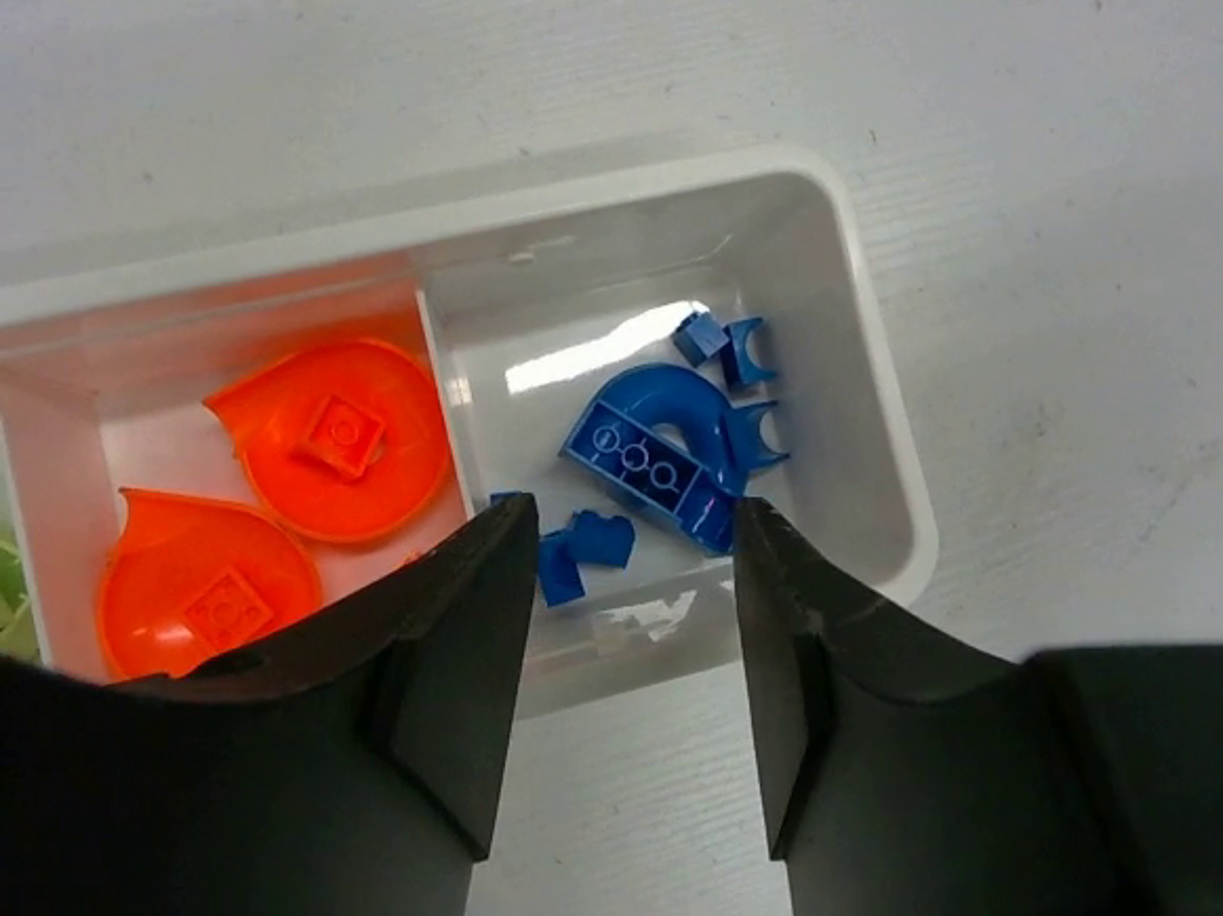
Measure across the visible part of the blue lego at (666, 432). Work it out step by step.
Real size ≈ 4.4 cm
Edges: (600, 392), (746, 480)
Size in the image = √((746 - 600)² + (480 - 392)²) = 170 px
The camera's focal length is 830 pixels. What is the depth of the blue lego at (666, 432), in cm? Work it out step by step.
Distance from the camera = focal length · real size / size in the image = 830 · 4.4 / 170 = 21.5 cm
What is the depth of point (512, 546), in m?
0.131
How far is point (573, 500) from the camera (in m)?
0.218
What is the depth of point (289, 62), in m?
0.217
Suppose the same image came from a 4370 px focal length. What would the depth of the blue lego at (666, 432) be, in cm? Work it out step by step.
Distance from the camera = focal length · real size / size in the image = 4370 · 4.4 / 170 = 113.1 cm
